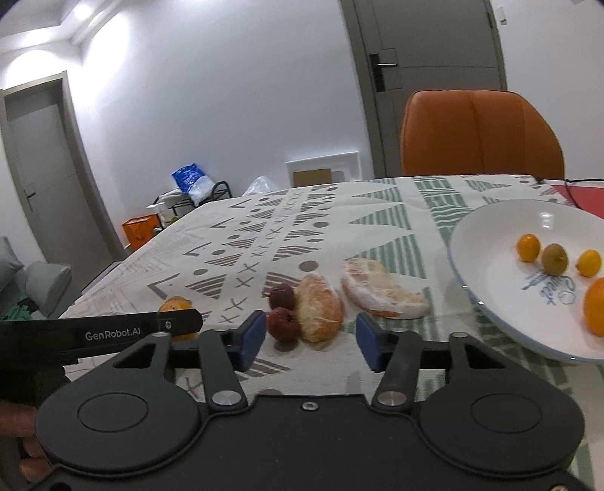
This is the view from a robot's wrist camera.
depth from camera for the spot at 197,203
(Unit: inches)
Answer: About 72 inches
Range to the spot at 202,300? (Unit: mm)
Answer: About 272 millimetres
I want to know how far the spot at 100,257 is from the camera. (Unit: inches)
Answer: About 88 inches
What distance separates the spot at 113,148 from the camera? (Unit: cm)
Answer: About 202 centimetres
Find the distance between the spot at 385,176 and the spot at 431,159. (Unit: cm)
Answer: About 109 centimetres
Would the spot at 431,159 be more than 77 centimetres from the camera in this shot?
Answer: No
